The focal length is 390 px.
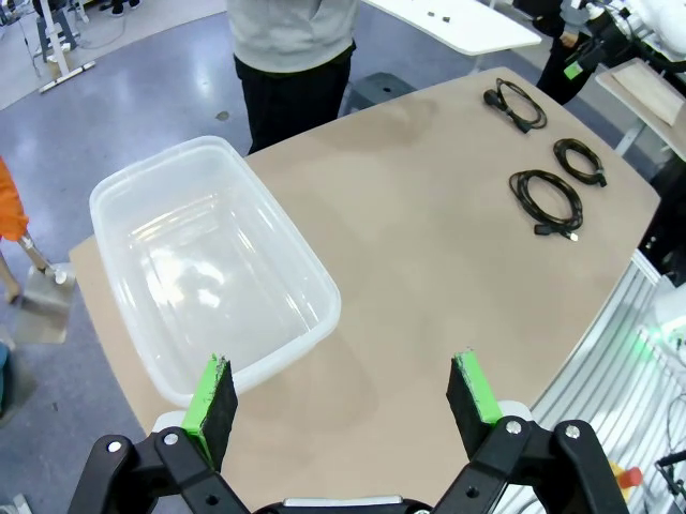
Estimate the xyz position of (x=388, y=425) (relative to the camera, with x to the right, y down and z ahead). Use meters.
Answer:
(0.057, 0.194, 0.442)

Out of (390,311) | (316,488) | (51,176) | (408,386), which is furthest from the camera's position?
(51,176)

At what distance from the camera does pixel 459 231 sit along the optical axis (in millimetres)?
613

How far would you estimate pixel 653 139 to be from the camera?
2.53m

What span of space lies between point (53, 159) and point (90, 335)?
48.28 inches

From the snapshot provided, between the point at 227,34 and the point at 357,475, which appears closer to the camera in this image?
the point at 357,475

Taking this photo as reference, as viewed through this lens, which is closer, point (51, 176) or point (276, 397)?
point (276, 397)

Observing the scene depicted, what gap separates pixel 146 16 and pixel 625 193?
3.89 m

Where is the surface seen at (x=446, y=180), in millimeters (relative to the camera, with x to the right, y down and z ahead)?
(190, -153, 675)

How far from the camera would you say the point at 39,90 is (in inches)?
84.04

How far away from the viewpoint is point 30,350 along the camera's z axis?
123.1 cm

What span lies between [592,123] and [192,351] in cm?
314.3

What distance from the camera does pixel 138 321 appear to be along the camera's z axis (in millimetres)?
369

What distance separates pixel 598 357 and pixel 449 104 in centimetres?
64.6

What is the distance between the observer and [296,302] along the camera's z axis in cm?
50.9

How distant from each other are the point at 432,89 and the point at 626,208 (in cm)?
53.8

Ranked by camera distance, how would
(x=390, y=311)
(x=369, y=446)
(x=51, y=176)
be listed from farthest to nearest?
(x=51, y=176)
(x=390, y=311)
(x=369, y=446)

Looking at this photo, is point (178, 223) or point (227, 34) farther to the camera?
point (227, 34)

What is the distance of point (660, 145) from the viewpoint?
8.224ft

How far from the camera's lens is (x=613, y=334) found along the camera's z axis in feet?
2.33

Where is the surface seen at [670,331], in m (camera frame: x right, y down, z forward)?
(0.795, 0.160, 0.688)

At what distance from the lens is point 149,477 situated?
8.6cm

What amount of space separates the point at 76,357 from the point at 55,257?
53.2 cm
